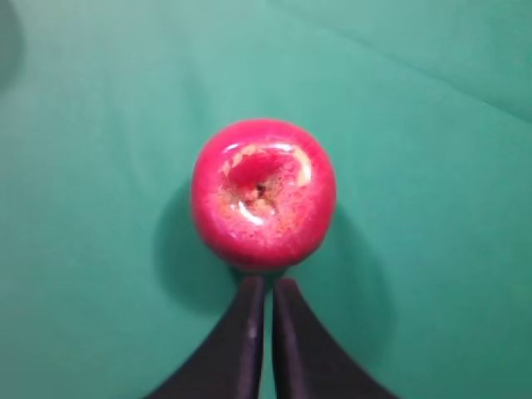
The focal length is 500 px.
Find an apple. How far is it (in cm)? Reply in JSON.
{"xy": [263, 195], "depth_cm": 19.2}
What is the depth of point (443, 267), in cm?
27.0
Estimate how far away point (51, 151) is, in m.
0.256
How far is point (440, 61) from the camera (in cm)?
29.1
